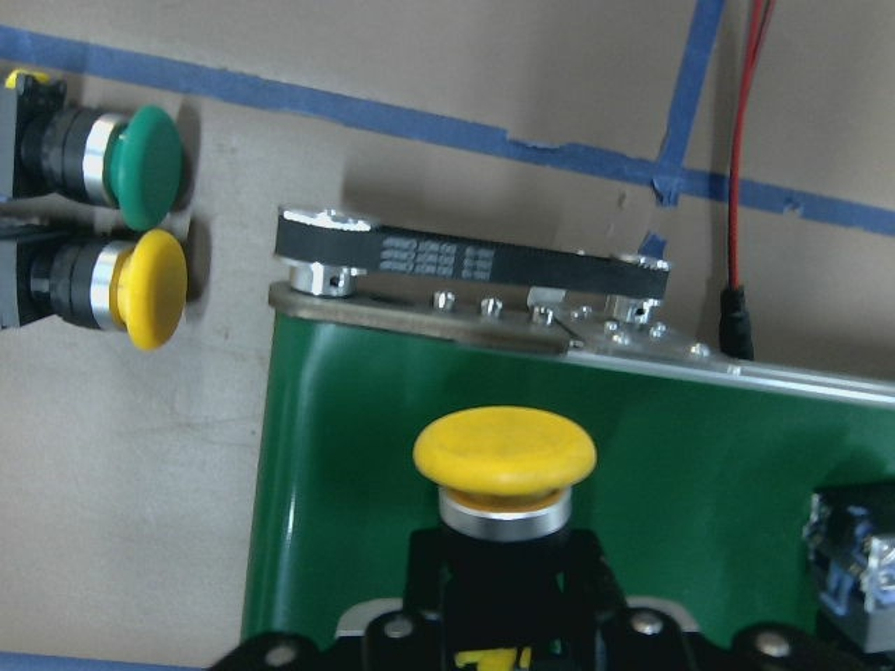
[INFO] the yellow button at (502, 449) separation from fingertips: 40 mm.
